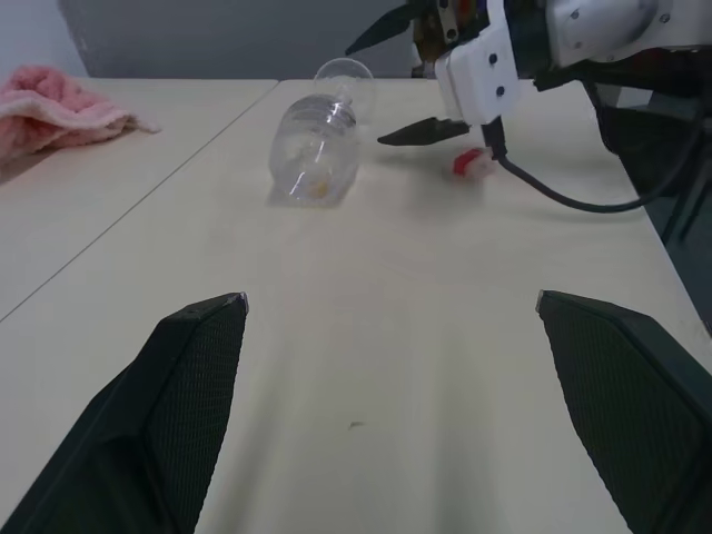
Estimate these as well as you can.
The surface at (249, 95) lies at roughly 64.2 cm from the camera.
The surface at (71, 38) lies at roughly 83.7 cm from the camera.
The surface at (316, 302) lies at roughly 28.0 cm from the camera.
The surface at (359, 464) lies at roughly 19.5 cm from the camera.
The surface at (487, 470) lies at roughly 18.9 cm from the camera.
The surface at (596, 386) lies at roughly 8.0 cm from the camera.
